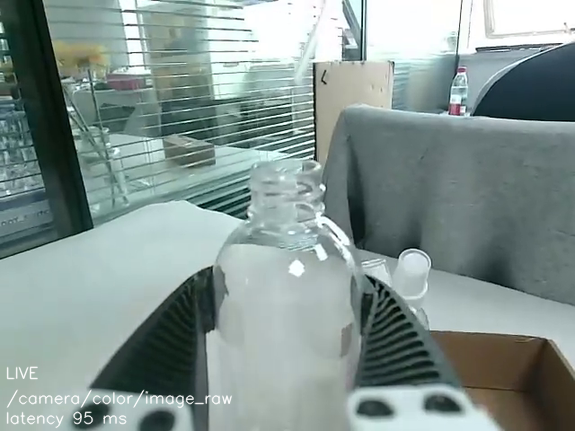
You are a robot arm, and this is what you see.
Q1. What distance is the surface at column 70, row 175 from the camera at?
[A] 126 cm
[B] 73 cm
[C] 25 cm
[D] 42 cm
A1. [B]

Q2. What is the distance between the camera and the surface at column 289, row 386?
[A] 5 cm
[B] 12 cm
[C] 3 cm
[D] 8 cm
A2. [B]

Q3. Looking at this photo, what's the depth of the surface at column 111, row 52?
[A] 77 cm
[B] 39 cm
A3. [A]

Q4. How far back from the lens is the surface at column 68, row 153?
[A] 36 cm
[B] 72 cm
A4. [B]

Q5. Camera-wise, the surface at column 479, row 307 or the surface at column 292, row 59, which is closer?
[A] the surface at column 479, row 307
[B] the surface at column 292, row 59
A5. [A]

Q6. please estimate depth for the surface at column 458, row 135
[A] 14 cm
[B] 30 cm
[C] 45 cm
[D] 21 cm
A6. [C]

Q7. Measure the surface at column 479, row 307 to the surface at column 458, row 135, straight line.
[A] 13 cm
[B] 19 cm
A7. [B]

